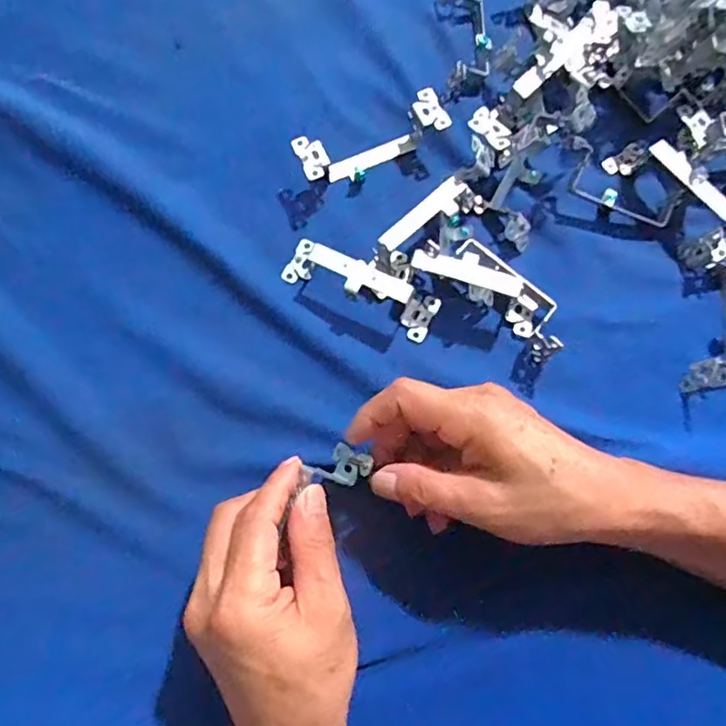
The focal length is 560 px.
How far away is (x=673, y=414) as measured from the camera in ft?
1.17

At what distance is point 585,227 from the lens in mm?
391

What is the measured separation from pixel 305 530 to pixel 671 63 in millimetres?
387

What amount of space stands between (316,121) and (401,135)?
0.210 ft

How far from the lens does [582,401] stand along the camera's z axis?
14.11 inches

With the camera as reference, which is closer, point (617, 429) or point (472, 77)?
point (617, 429)

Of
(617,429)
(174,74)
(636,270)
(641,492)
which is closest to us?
(641,492)

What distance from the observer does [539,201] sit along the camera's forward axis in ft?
1.29

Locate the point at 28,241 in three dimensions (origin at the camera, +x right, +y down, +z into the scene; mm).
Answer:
(-232, -85, 388)

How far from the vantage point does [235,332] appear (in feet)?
1.21

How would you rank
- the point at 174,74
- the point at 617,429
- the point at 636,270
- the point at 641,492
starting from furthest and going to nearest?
1. the point at 174,74
2. the point at 636,270
3. the point at 617,429
4. the point at 641,492

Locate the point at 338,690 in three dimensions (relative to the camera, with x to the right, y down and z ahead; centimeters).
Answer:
(-1.1, 15.1, 25.7)

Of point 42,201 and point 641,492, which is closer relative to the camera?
point 641,492

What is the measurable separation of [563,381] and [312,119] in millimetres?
260

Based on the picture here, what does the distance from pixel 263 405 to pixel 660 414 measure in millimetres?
253

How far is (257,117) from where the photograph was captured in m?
0.41

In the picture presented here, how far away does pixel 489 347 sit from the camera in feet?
1.22

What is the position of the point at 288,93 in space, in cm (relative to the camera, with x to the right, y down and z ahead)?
(-5.6, -20.2, 42.0)

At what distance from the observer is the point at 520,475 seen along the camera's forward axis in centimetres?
27.1

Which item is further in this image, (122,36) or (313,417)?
(122,36)

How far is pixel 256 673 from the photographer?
244mm

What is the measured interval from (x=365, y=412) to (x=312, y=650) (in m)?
0.12

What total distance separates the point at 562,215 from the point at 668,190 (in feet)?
0.26
